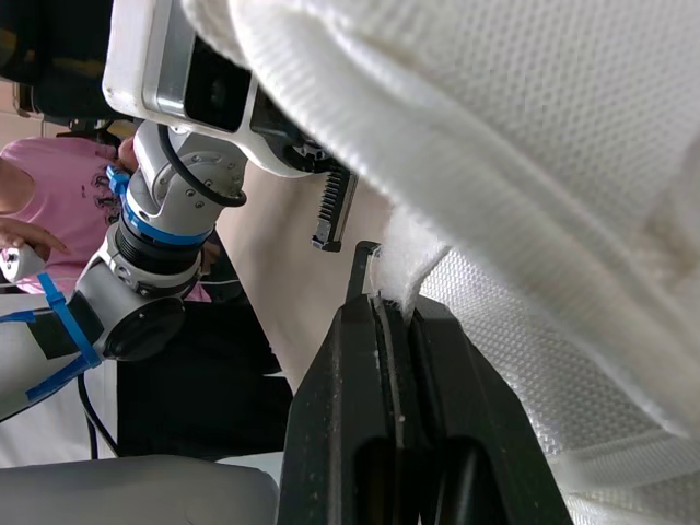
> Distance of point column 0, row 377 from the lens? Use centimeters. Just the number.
26.6
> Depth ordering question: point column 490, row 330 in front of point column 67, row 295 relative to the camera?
yes
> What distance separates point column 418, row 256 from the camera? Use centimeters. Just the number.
7.5
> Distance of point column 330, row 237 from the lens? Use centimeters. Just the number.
19.5
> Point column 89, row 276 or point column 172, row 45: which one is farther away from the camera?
point column 89, row 276
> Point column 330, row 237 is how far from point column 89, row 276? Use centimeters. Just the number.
21.6
